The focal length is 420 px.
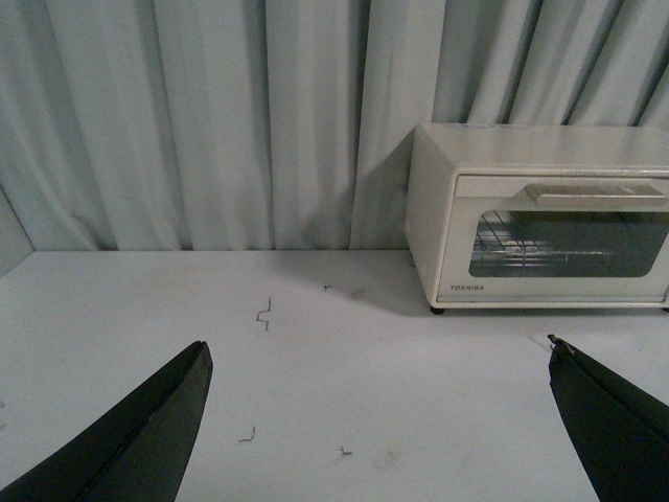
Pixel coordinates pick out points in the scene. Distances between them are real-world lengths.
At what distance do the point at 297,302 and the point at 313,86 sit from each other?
28.0cm

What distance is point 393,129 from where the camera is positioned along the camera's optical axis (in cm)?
56.4

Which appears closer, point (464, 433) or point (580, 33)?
point (464, 433)

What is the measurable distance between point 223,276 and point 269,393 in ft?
0.769

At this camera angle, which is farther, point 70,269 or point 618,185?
point 70,269

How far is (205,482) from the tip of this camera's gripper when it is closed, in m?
0.309

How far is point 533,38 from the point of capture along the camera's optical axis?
521mm

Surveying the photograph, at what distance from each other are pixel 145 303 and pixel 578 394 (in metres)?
0.546

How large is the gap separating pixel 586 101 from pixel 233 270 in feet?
1.797

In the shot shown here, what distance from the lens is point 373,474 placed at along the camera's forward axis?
0.347 m

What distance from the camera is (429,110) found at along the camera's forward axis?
556 millimetres

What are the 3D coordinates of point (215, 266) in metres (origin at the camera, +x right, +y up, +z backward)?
(-0.178, -0.014, -0.629)

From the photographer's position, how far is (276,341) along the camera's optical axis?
490 mm

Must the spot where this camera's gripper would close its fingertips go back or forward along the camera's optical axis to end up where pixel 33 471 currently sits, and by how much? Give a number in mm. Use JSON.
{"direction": "back", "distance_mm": 39}

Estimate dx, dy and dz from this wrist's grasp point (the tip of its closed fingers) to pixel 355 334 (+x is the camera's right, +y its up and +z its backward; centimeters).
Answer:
(1.7, -7.1, -40.2)

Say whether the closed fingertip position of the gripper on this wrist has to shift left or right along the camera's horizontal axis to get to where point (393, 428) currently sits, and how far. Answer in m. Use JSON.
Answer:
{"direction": "right", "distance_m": 0.046}

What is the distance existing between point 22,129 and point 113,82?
0.475 feet

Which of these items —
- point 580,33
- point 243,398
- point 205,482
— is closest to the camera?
point 205,482

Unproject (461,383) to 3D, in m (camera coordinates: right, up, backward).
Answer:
(0.134, -0.133, -0.439)

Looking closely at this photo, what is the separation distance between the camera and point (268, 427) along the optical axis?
0.385 meters

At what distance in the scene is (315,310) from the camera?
543mm

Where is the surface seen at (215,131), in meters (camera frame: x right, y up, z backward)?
(-0.158, 0.168, -0.556)

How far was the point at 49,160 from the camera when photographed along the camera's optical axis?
574 millimetres

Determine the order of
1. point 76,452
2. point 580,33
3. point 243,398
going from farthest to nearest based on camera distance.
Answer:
point 580,33 > point 243,398 > point 76,452

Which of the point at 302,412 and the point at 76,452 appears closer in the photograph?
the point at 76,452

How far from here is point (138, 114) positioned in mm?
540

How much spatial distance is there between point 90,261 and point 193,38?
0.361 metres
